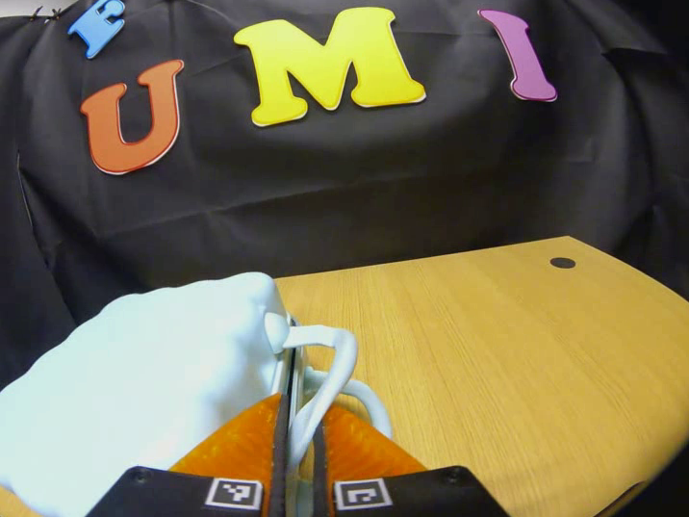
Input: Of pixel (344, 215) and pixel (503, 282), which has the smaller depth?
Output: Pixel (503, 282).
Input: What distance separates pixel (415, 164) from the camera?
Output: 56.7 cm.
Input: Is pixel (127, 257) set back farther from the camera than pixel (542, 310)?
Output: Yes.
Input: Find the depth of pixel (300, 298).
Output: 52.7 cm.
Input: At what distance from the camera does pixel (414, 187) appear?
Output: 58.3 cm.
